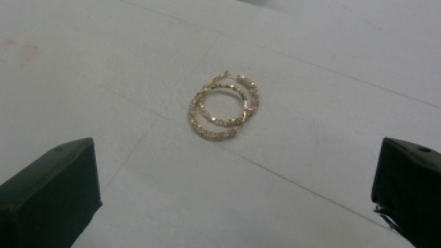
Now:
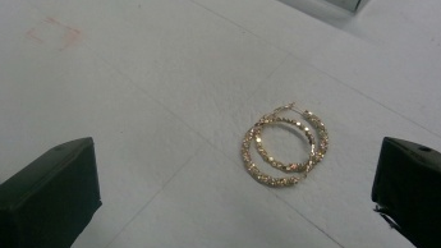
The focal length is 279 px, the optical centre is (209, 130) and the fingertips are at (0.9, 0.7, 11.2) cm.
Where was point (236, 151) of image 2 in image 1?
[185, 119]
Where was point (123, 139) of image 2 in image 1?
[88, 128]
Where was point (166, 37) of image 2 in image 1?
[115, 38]
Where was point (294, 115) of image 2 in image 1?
[229, 81]
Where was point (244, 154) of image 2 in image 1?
[191, 119]
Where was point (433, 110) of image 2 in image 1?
[342, 57]
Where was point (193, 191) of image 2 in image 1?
[152, 157]
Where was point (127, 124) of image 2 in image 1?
[89, 115]
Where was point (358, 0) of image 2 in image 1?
out of view
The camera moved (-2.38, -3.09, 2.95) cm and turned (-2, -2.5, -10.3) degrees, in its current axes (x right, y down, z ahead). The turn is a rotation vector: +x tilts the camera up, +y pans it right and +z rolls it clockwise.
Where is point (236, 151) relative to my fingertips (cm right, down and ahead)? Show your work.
In image 1: (185, 119)
Lens distortion: small
Corrected for the turn = (185, 119) rotated by (2, 2.5, 10.3) degrees = (200, 106)
Disparity in y = 106 - 151 = -45 px
Pixels from centre = 106 - 130 = -24 px
Depth = (focal length * move down - pixels from centre * move ahead) / disparity = (279 * (-3.09) - (-24) * 2.95) / (-45) = (-862.11 - (-70.8)) / (-45) = -791.31 / (-45) = 17.6 cm
Right of the camera = (x - centre x) * depth / focal length = (236 - 209) * 17.6 / 279 = 1.7 cm
Down from the camera = (y - centre y) * depth / focal length = (151 - 130) * 17.6 / 279 = 1.3 cm
From the fingertips = (right, down, depth) - fingertips = (1.7, 1.3, 17.6) - (0.9, 0.7, 11.2) = (0.8, 0.6, 6.4) cm
Would the fingertips close on that exact spot? no
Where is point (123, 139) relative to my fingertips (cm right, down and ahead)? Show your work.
In image 1: (88, 128)
Lens distortion: small
Corrected for the turn = (88, 128) rotated by (2, 2.5, 10.3) degrees = (105, 98)
Disparity in y = 98 - 139 = -41 px
Pixels from centre = 98 - 130 = -32 px
Depth = (focal length * move down - pixels from centre * move ahead) / disparity = (279 * (-3.09) - (-32) * 2.95) / (-41) = (-862.11 - (-94.4)) / (-41) = -767.71 / (-41) = 18.7 cm
Right of the camera = (x - centre x) * depth / focal length = (123 - 209) * 18.7 / 279 = -5.8 cm
Down from the camera = (y - centre y) * depth / focal length = (139 - 130) * 18.7 / 279 = 0.6 cm
From the fingertips = (right, down, depth) - fingertips = (-5.8, 0.6, 18.7) - (0.9, 0.7, 11.2) = (-6.7, -0.1, 7.5) cm
Would the fingertips close on that exact spot? no
